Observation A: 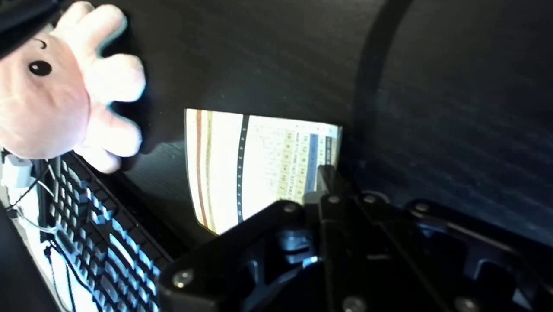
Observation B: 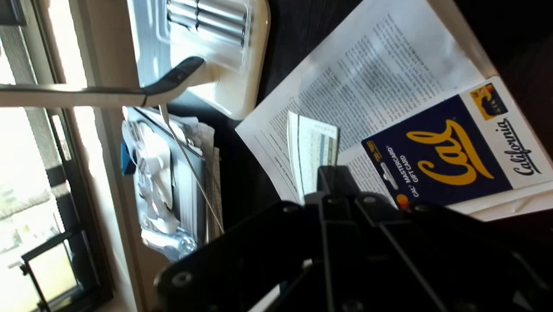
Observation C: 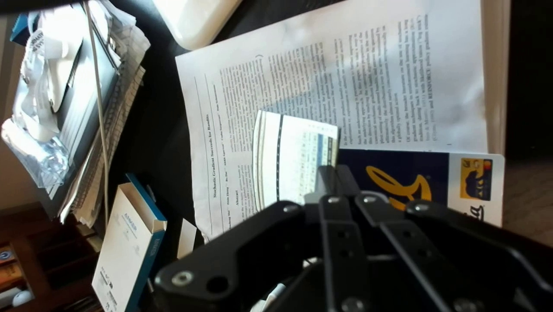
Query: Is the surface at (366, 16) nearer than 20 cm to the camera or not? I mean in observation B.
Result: No.
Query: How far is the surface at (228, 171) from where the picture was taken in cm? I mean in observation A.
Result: 23.4 cm.
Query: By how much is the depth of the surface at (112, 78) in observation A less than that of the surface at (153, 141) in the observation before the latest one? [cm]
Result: 26.8 cm.
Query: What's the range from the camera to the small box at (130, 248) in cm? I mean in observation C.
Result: 42.8 cm.
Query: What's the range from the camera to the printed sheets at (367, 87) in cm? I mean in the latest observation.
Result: 23.7 cm.
